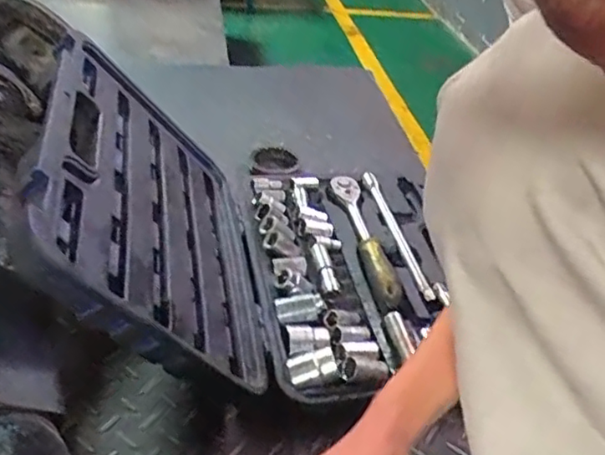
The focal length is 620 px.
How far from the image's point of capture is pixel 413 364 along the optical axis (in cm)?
45.6

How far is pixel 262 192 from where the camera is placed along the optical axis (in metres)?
0.807

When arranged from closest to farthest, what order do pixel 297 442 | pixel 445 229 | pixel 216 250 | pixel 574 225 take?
pixel 574 225 < pixel 445 229 < pixel 297 442 < pixel 216 250

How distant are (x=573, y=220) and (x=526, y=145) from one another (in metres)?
0.034

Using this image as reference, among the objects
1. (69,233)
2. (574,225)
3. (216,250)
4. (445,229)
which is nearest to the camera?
(574,225)

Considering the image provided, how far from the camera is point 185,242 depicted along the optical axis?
643mm

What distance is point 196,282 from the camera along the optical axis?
61.0 centimetres

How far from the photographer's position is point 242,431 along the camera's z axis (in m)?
0.584

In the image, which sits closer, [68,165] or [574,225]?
[574,225]

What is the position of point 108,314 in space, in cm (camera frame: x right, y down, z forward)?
(-14.5, 6.5, 46.3)

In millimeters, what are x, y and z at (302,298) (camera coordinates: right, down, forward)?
(0, 77, 675)

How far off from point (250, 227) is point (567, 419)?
0.496m

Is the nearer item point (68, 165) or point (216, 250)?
point (68, 165)

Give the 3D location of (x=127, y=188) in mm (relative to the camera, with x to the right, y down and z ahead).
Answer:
(-167, -37, 592)

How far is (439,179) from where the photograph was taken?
0.894ft

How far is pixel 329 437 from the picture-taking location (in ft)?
1.922

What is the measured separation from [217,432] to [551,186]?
1.466 feet

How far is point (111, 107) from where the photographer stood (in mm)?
671

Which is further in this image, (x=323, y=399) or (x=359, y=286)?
(x=359, y=286)

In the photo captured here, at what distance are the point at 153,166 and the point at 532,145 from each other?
0.523m

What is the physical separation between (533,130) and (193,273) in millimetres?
443

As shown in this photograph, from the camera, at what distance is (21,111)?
0.749 m

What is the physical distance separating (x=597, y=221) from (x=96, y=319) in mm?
351
